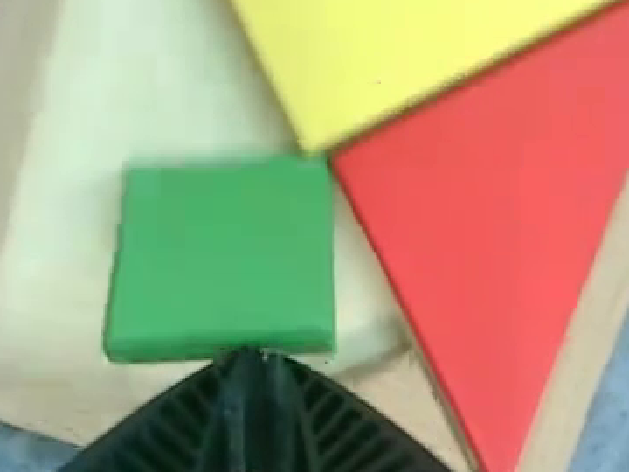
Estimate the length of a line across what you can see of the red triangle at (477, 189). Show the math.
Real size ~ 4.6 cm
Opposite edges: (353, 142), (602, 236)
Size in pixels = sqrt((602 - 353)**2 + (236 - 142)**2) = 266 px
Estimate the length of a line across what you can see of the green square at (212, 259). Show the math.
Real size ~ 3.6 cm
Opposite edges: (114, 259), (334, 259)
Size in pixels = 334 - 114 = 220 px
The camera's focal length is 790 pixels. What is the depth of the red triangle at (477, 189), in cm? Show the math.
Depth = focal length * real size / size in pixels = 790 * 4.6 / 266 = 13.7 cm
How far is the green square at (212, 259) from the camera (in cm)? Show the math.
Depth = focal length * real size / size in pixels = 790 * 3.6 / 220 = 12.9 cm
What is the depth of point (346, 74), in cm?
13.4
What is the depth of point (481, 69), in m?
0.134
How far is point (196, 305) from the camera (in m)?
0.123
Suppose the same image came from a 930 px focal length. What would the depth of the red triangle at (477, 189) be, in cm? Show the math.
Depth = focal length * real size / size in pixels = 930 * 4.6 / 266 = 16.1 cm
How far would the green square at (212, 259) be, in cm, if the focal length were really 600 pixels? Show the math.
Depth = focal length * real size / size in pixels = 600 * 3.6 / 220 = 9.8 cm
